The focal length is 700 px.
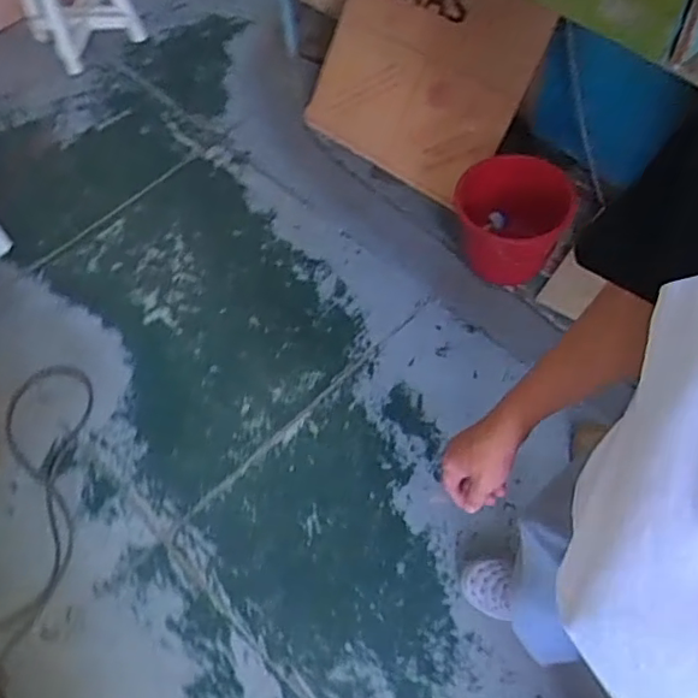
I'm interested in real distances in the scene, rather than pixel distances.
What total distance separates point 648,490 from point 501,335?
4.723 ft

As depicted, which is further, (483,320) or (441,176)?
(441,176)

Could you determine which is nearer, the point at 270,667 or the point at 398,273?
the point at 270,667

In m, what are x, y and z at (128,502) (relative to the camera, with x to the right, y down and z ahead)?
(-0.503, 0.350, 1.599)

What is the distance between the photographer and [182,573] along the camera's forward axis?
1.525m

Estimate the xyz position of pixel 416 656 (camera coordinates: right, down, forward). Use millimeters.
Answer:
(137, 621, 1416)

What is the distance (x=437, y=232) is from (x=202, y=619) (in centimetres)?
114.9

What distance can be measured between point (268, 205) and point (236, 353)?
1.627 feet

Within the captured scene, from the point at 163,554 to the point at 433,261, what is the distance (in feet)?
3.274

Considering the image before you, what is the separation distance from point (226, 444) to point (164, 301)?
48.3 centimetres

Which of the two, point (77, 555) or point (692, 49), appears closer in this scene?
point (692, 49)

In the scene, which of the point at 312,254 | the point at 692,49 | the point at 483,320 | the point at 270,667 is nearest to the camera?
the point at 692,49

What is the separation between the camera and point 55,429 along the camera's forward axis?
1.724 m

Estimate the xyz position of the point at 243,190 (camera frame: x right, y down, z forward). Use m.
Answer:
(-0.314, -0.472, 2.093)

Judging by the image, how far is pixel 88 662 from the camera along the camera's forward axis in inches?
55.88

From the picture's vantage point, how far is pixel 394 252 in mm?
1915

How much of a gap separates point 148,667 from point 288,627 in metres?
0.290

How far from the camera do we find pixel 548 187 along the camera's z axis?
1.813m

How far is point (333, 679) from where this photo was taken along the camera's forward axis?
1.409 meters

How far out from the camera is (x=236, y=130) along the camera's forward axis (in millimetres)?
2239

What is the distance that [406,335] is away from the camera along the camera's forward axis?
1785 mm

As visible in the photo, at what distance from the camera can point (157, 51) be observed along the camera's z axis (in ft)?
7.916

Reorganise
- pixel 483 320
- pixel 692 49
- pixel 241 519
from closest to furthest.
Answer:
1. pixel 692 49
2. pixel 241 519
3. pixel 483 320
